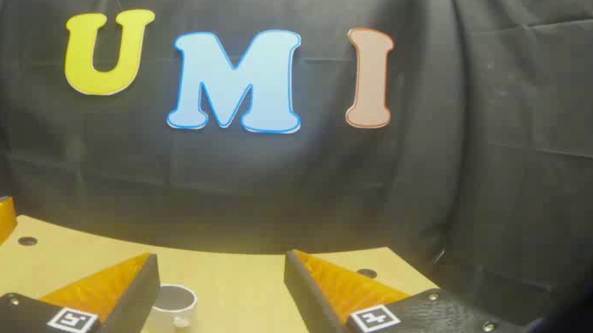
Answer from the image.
Is the surface at x=275, y=300 in front of the surface at x=369, y=216, as seen from the camera? (Y/N) Y
Is the surface at x=204, y=149 in front of the surface at x=246, y=322, as seen from the camera? (Y/N) N
Where along the depth axis is the surface at x=30, y=221, counting from the camera? Approximately 20 inches.
How far away does the surface at x=326, y=74 sit from the point where this was shot? 29 inches.
Depth estimate for the surface at x=131, y=140, please. The camera is 26 inches from the surface at x=131, y=140.
Compute the norm of the vector from the surface at x=30, y=221 to the surface at x=326, y=74. Just about 39 inches.
Straight-line distance, the surface at x=369, y=216 to the surface at x=246, y=322? About 20 inches.
